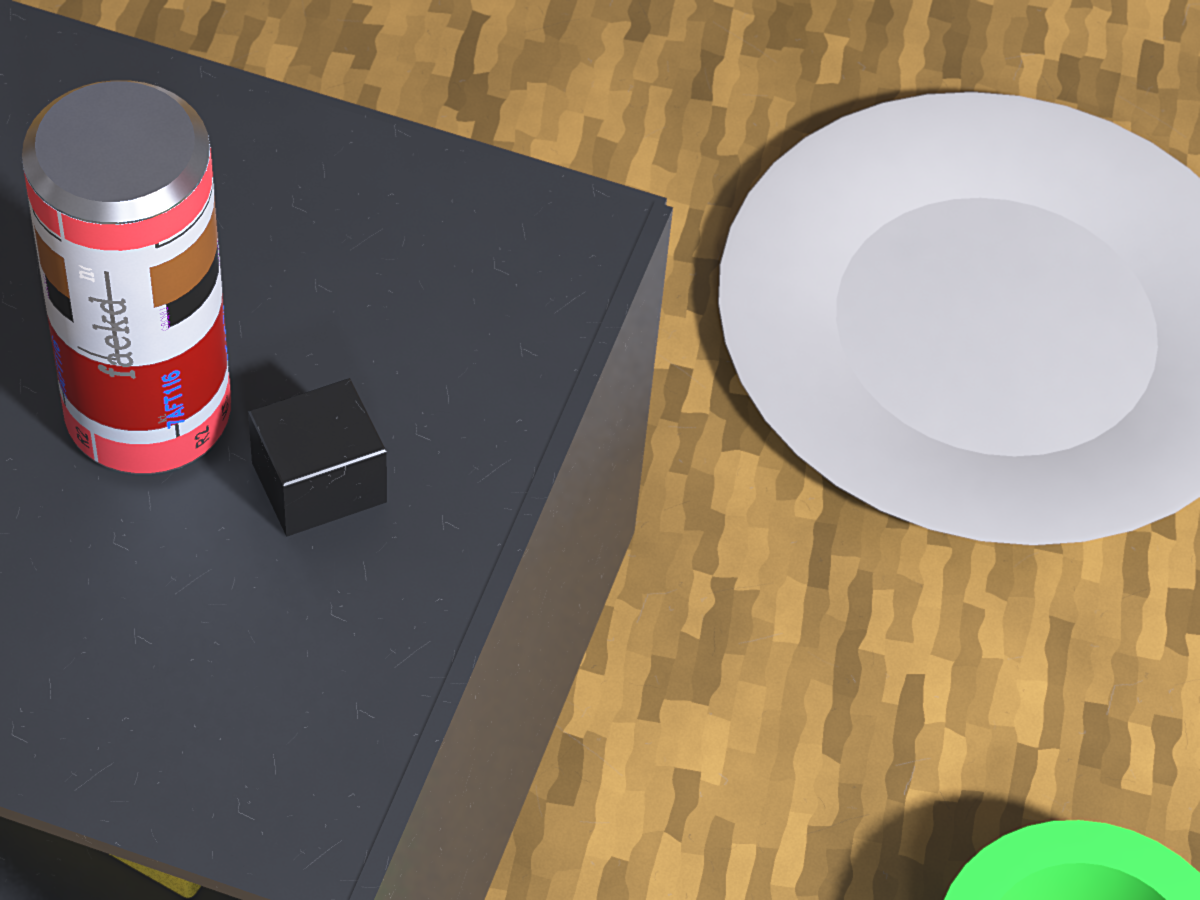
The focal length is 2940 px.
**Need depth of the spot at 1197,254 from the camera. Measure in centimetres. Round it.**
126 cm

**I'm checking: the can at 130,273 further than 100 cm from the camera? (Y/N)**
N

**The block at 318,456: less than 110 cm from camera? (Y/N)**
Y

